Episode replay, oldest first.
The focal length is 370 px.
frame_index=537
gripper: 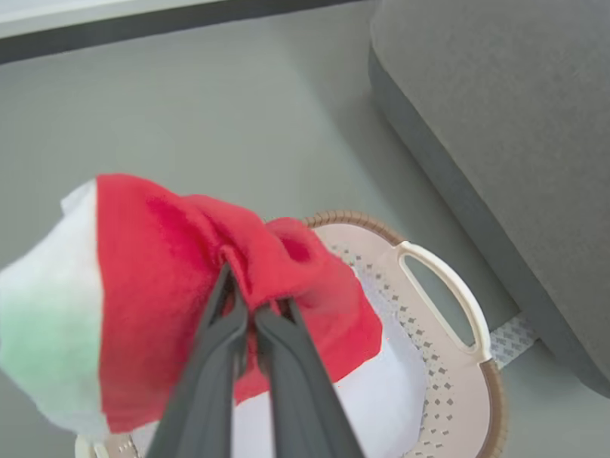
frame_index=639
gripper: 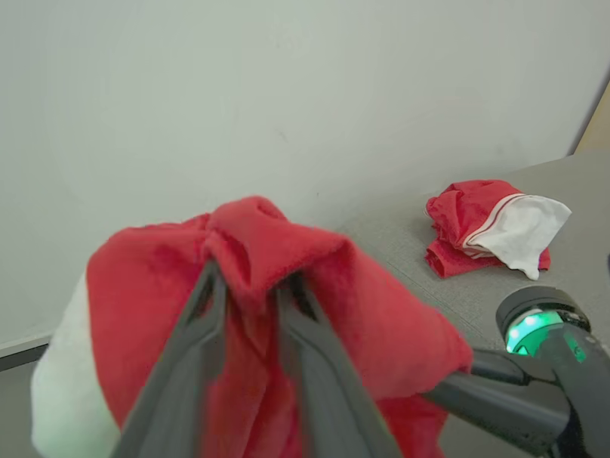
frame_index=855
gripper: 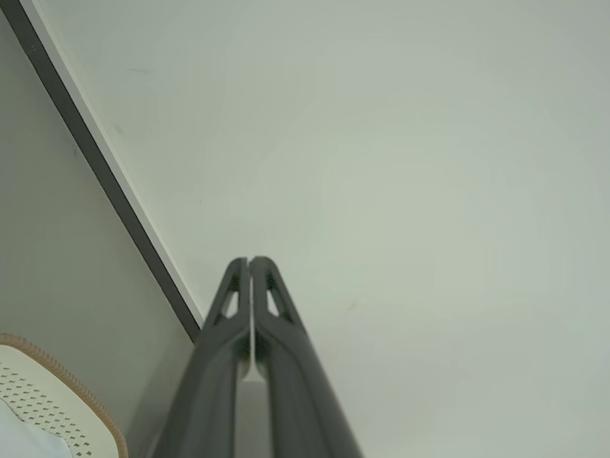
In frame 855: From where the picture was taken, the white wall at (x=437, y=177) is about 74 cm away.
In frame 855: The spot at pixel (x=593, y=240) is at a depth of 80 cm.
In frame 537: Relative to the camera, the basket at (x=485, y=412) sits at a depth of 31 cm.
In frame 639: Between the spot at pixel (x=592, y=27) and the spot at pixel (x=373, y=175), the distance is 90 cm.
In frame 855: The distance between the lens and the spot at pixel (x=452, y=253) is 82 cm.
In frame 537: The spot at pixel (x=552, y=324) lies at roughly 45 cm from the camera.
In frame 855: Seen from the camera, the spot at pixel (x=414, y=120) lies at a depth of 69 cm.
